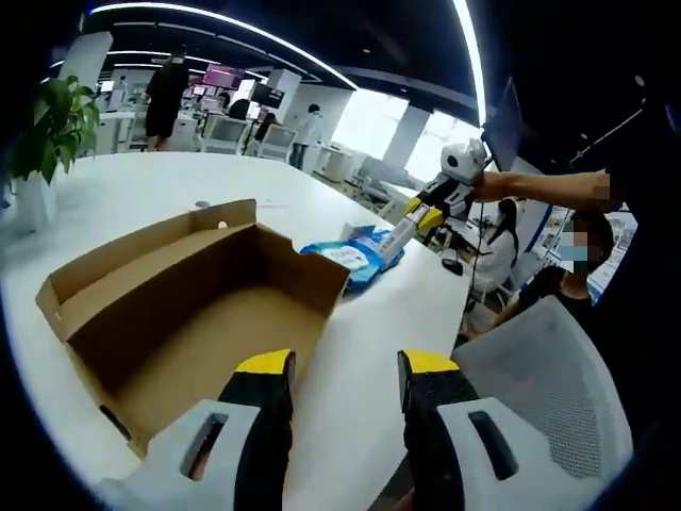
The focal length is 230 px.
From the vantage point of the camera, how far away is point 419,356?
0.101 metres

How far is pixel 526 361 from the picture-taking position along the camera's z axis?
22.0cm

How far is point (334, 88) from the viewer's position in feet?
16.626

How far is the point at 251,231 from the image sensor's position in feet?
0.943

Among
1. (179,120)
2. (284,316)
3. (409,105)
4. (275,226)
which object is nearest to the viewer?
(284,316)

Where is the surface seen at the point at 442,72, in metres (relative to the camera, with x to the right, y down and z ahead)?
(1.671, -3.231, 2.798)

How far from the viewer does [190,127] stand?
2011 mm

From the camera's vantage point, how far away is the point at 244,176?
729 millimetres

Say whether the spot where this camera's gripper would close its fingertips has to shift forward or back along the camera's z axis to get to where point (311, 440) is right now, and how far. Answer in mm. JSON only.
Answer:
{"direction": "forward", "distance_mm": 36}

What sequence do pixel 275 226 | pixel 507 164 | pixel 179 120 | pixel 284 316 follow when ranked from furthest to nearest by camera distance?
pixel 179 120 > pixel 507 164 > pixel 275 226 > pixel 284 316

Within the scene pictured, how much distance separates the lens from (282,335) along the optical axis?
0.260m

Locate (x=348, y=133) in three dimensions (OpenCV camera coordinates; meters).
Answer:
(-0.014, -3.034, 5.144)

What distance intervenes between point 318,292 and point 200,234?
0.658 feet

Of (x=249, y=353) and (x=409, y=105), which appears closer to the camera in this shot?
(x=249, y=353)

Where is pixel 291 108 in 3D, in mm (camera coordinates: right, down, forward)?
(-1810, -4521, 5789)

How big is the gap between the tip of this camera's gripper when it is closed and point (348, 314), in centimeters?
23.4

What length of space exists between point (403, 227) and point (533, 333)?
0.943ft

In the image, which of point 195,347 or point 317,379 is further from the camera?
point 317,379

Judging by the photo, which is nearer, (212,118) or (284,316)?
(284,316)

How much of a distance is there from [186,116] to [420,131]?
4.572m

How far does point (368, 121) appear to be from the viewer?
16.037ft

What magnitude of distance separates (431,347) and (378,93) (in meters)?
6.014

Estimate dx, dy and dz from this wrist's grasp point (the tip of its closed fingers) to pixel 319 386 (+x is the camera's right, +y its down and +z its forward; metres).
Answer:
(-0.031, 0.102, 0.097)

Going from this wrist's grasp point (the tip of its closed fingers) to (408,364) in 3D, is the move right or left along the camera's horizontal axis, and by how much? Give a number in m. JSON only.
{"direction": "right", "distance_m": 0.031}

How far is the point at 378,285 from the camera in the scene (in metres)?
0.465

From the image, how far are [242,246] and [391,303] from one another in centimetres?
29.2

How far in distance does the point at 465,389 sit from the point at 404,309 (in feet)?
1.223
